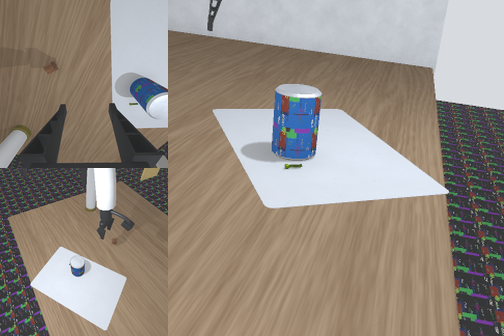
1. distance the bolt at <133, 104> and the spot at pixel <144, 5>
(in cm) Format: JSON
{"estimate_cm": 28.8}
2. camera distance: the bolt at <133, 104> less than the block at <50, 67>? Format: JSON
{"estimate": false}
3. Estimate the camera's range to the can at <155, 98>. (in cm) Format: JSON
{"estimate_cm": 19.5}
4. Is the camera closer to the spot at pixel <91, 133> than to the spot at pixel <144, 5>? Format: JSON
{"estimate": false}
5. So which is further, the spot at pixel <29, 104> or the spot at pixel <64, 77>? Format: JSON
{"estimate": "spot at pixel <29, 104>"}
6. camera to the spot at pixel <78, 23> distance pls
(in cm) Format: JSON
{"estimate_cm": 25.1}
7. Say the depth of the spot at pixel <11, 60>. (in cm) Format: JSON
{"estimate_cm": 31.0}
8. Compute the depth of the spot at pixel <24, 1> in camera coordinates. (in cm) Format: JSON
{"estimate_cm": 24.4}
